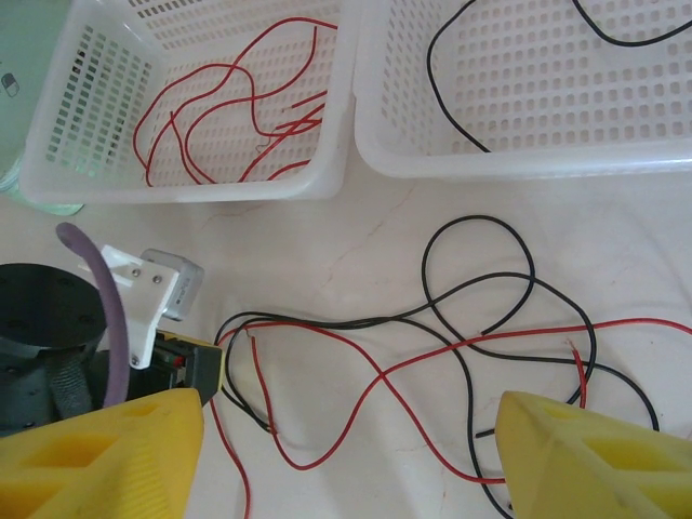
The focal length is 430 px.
<question>gripper has to go left to reach the perforated white basket located at x=563, y=103?</question>
<answer>No</answer>
<question>Along the gripper's forward direction, how far do the fingertips have left to the perforated white basket located at x=563, y=103, in cm?</question>
<answer>28.1 cm</answer>
<question>The perforated white basket located at x=563, y=103: how far above or below the gripper axis, as the wrist camera sees it, in cm?</question>
<answer>Up: 3.3 cm</answer>
